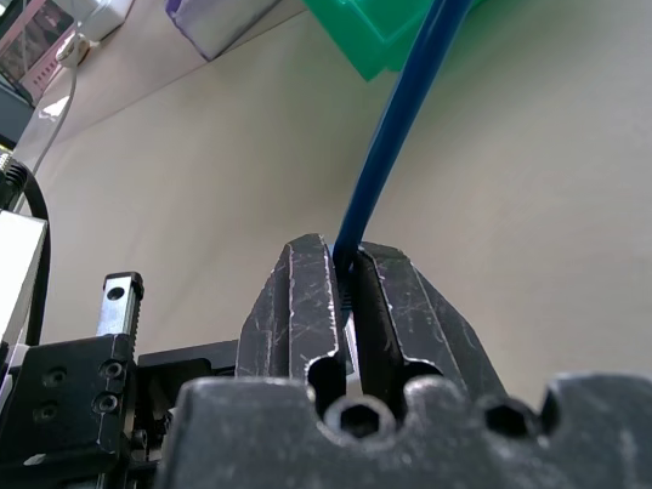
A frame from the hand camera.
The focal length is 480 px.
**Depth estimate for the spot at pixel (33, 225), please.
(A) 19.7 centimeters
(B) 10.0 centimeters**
B

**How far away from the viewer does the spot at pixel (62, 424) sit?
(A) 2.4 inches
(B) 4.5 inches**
B

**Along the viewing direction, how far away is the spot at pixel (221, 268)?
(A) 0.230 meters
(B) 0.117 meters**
A

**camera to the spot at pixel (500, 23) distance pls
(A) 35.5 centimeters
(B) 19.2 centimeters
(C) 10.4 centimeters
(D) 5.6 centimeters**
B

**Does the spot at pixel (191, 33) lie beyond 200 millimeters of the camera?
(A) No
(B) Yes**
B

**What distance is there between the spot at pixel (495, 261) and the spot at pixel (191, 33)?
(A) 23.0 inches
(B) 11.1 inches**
B

